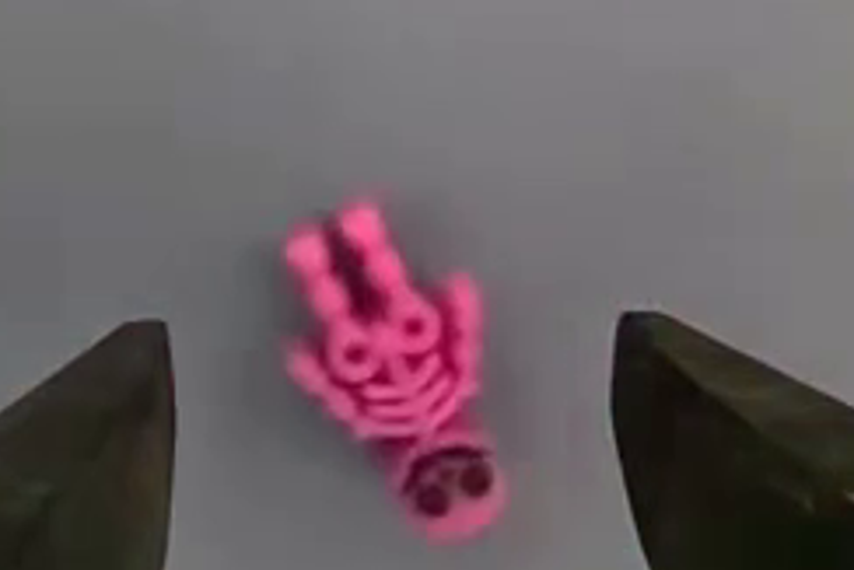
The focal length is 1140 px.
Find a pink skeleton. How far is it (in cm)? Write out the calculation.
Location: (390, 379)
Endpoints: (367, 205), (409, 516)
Size in the image = sqrt((409 - 367)^2 + (516 - 205)^2) = 314 px
True size ≈ 3.1 cm
Depth = focal length * true size / size in the image = 1140 * 3.1 / 314 = 11.3 cm
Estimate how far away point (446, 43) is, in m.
0.115
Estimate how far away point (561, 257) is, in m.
0.120
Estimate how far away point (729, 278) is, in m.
0.121
